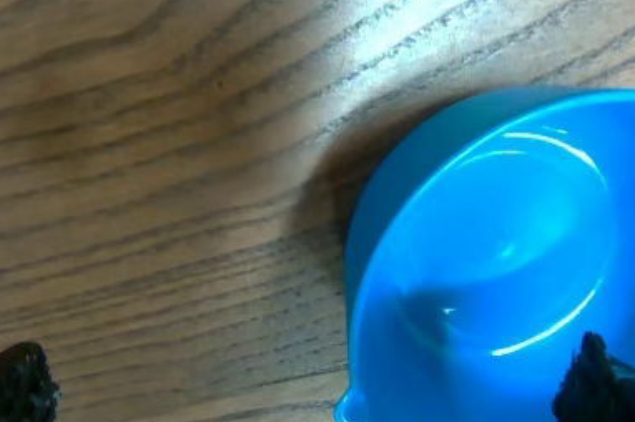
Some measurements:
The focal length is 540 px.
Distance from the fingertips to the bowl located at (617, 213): 0.091 m.
